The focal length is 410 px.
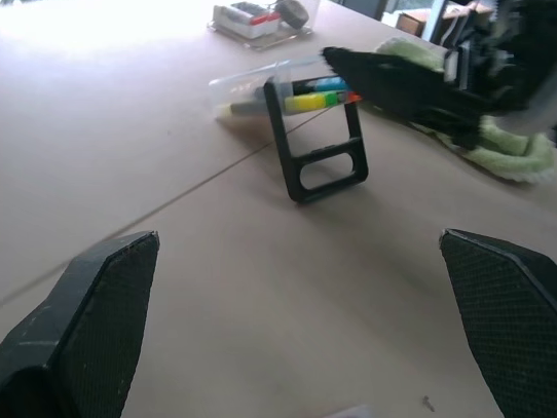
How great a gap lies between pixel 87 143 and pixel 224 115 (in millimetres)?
115

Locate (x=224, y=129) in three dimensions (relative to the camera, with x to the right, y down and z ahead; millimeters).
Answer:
(-48, -70, 363)

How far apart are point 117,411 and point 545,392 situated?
72 mm

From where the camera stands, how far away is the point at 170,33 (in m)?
0.499

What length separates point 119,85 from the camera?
0.387m

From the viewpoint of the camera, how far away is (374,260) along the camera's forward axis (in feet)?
0.920

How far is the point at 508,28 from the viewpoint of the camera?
7.72 inches

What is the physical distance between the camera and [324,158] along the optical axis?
309mm

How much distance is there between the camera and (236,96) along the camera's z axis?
0.330 metres

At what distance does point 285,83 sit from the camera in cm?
27.9

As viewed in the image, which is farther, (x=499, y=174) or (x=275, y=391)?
(x=499, y=174)

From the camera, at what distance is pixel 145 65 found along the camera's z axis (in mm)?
426

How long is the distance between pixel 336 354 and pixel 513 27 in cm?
18.4

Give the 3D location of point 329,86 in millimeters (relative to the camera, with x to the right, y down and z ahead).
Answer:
(34, -82, 276)

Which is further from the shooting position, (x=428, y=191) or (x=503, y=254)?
(x=428, y=191)

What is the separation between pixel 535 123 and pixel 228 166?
20.9cm

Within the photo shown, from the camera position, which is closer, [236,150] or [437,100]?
[437,100]

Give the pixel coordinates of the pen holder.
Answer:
(321,141)
